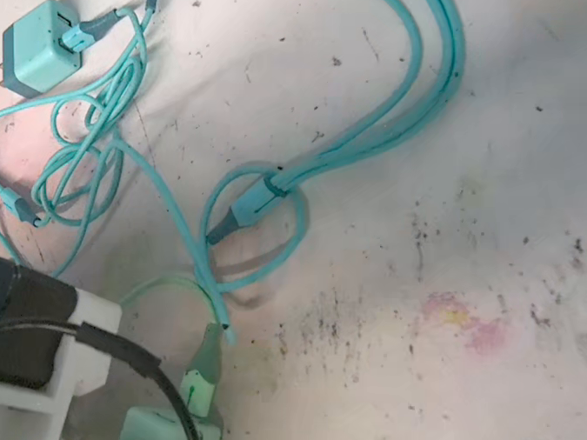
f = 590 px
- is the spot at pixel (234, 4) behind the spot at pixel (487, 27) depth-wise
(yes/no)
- Yes.
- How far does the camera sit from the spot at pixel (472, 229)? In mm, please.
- ~238 millimetres.
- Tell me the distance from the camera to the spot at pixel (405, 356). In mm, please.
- ~236 millimetres.
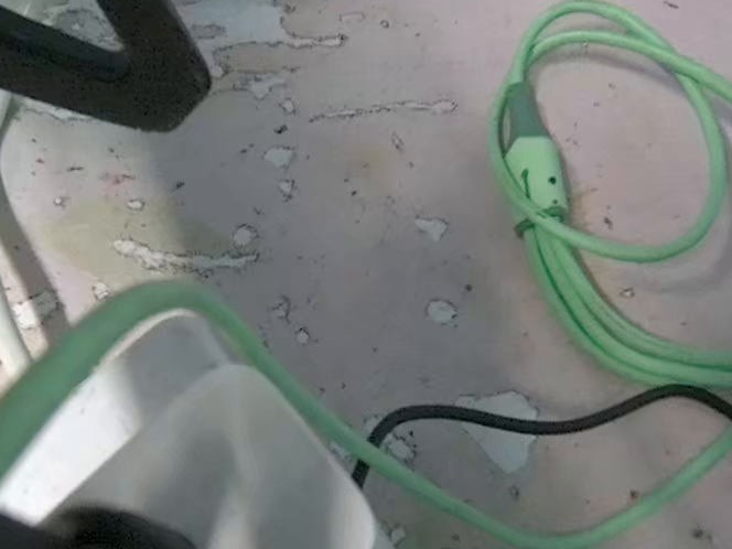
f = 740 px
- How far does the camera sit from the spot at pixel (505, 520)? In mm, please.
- ~173 millimetres.
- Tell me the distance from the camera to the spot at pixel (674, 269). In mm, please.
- ~199 millimetres.
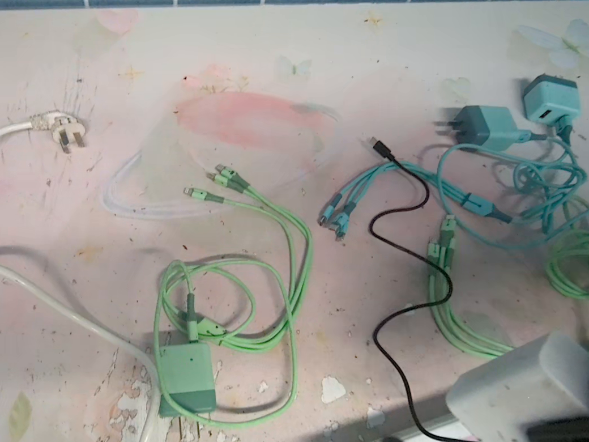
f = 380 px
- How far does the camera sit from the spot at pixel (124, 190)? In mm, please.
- ~346 millimetres.
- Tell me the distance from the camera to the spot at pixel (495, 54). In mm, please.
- ~586 millimetres.
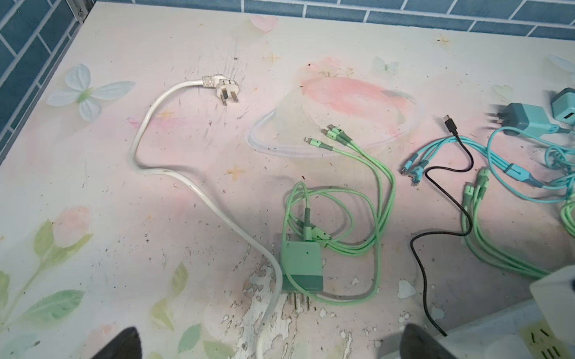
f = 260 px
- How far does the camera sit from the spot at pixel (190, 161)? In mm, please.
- ~335 millimetres.
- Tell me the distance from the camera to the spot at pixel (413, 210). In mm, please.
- ~340 millimetres.
